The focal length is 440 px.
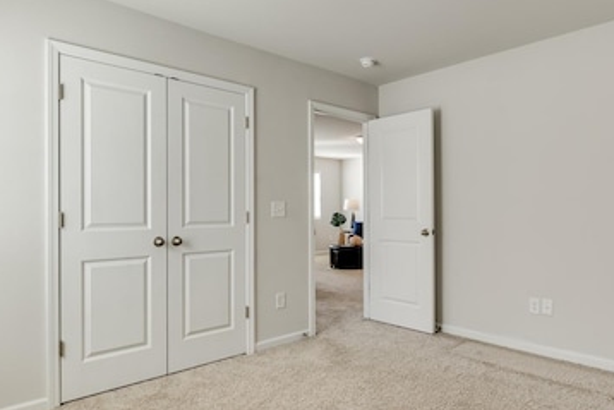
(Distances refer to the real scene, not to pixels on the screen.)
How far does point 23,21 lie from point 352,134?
18.7 ft

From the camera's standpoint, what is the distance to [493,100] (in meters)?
3.53

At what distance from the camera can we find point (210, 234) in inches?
131

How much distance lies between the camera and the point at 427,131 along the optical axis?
385 cm

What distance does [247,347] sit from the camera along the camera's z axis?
347 centimetres

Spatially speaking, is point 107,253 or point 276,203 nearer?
point 107,253

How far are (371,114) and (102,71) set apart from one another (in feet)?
8.08

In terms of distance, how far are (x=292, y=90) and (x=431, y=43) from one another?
1200 millimetres

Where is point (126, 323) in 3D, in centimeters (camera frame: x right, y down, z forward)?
(-112, 75, 295)

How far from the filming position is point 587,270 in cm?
292

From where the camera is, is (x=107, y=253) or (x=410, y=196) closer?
(x=107, y=253)

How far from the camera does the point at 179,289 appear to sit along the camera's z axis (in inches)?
125

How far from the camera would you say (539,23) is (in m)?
2.90

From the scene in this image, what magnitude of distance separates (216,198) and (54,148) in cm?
104

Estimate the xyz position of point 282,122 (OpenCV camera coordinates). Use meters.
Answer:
(-0.18, -0.68, 3.75)

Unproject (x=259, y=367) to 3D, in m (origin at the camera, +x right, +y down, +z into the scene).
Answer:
(-0.31, 1.16, 3.18)

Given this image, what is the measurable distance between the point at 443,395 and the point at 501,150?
199 cm

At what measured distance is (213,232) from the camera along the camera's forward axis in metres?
3.34

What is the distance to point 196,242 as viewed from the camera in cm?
326

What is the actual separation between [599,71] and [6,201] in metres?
3.73

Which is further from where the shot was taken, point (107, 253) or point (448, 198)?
point (448, 198)
